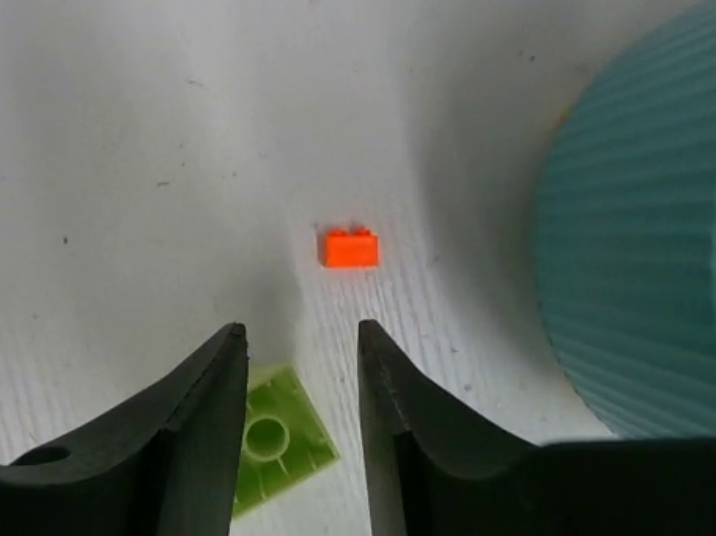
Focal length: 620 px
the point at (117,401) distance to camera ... 7.2 inches.
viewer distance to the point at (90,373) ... 7.1 inches.
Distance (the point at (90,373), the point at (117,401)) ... 0.5 inches.
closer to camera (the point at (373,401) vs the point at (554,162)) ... The point at (373,401).
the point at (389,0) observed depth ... 7.6 inches.
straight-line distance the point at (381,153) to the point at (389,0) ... 1.9 inches.
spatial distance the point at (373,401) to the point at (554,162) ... 4.1 inches.
